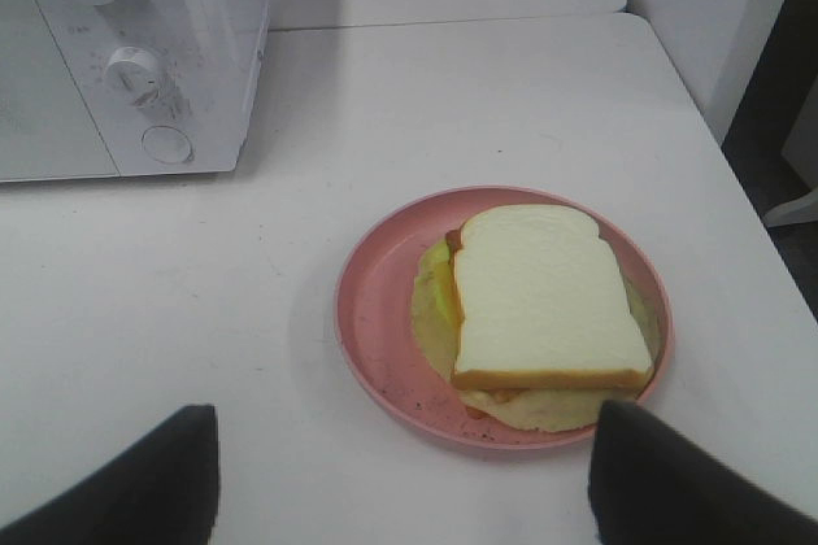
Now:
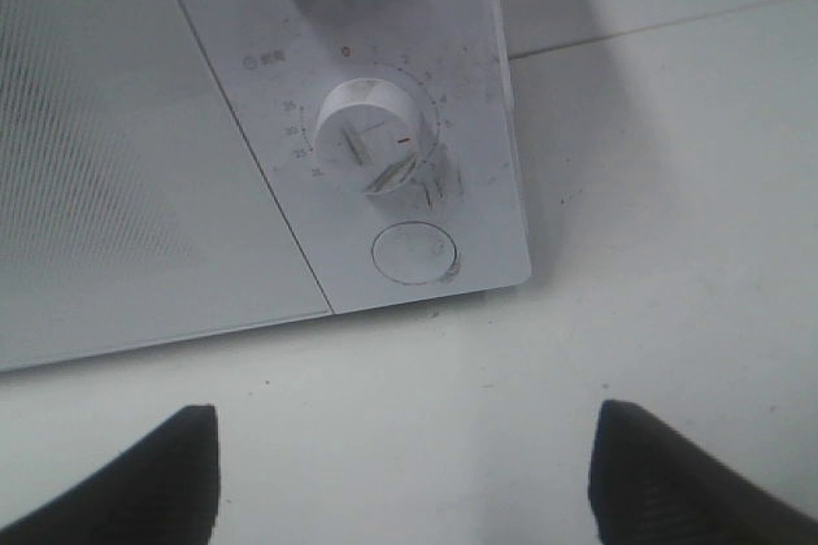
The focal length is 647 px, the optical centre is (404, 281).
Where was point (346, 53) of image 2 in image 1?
[122, 34]
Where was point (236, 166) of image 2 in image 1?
[61, 81]
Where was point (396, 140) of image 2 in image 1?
[147, 81]
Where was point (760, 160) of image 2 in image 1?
[385, 121]
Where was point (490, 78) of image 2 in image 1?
[199, 57]
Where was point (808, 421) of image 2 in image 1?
[342, 243]
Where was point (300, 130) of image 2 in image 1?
[98, 68]
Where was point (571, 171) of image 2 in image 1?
[288, 113]
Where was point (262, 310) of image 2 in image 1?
[75, 169]
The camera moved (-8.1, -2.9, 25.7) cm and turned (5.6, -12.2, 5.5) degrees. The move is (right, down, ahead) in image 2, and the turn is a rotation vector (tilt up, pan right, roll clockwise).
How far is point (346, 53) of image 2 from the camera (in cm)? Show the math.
Same point in image 1: (122, 34)
Lens distortion: small
Without the rotation = (122, 34) rotated by (-5.6, 12.2, -5.5) degrees = (263, 137)
Disparity in y = 137 − 53 = 84 px
Pixels from centre = 137 − 281 = -144 px
Depth = (focal length × move down − pixels from centre × move ahead) / disparity = (647 × (-2.9) − (-144) × 25.7) / 84 = (-1876.3 − (-3700.8)) / 84 = 1824.5 / 84 = 21.7 cm
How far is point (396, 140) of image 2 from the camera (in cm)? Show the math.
Same point in image 1: (147, 81)
Lens distortion: small
Without the rotation = (147, 81) rotated by (-5.6, 12.2, -5.5) degrees = (287, 175)
Disparity in x = 287 − 396 = -109 px
Pixels from centre = 287 − 404 = -117 px
Depth = (focal length × move right − pixels from centre × move ahead) / disparity = (647 × (-8.1) − (-117) × 25.7) / (-109) = (-5240.7 − (-3006.9)) / (-109) = -2233.8 / (-109) = 20.5 cm
